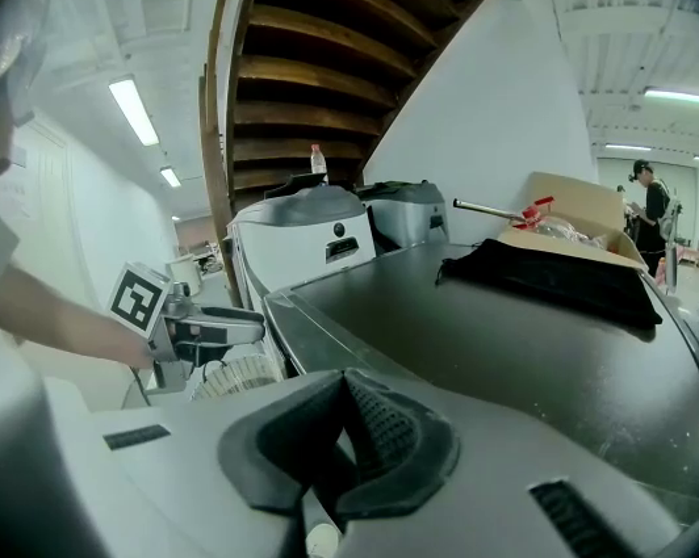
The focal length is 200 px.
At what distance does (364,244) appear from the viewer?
2.610 ft

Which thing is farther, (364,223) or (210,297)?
(210,297)

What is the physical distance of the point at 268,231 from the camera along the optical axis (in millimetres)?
600

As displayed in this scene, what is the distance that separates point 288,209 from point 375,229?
720 mm

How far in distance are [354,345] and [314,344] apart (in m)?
0.04

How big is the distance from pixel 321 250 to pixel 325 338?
48.2 centimetres

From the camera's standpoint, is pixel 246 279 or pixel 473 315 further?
pixel 246 279

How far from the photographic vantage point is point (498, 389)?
0.12 m

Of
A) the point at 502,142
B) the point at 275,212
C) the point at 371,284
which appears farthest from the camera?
the point at 502,142

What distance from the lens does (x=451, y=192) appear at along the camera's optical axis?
126.7 cm

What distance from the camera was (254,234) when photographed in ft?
2.09

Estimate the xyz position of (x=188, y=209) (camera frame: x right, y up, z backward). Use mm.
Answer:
(-3529, 1499, -3504)

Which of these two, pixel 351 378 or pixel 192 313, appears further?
pixel 192 313

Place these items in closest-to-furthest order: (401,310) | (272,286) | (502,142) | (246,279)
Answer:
1. (401,310)
2. (272,286)
3. (246,279)
4. (502,142)

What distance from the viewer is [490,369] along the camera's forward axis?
0.14 m

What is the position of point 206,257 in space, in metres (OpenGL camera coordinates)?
(-3.452, 0.487, -4.198)

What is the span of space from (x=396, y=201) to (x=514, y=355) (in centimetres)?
103.8

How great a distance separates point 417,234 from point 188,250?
16.739ft

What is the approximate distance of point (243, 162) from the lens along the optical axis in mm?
1160

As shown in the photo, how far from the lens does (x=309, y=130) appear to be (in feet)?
3.92

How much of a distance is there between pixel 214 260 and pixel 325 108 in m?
4.53

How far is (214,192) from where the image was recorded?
126.7 cm

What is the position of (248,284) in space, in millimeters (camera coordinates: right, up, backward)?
(-415, -24, -770)
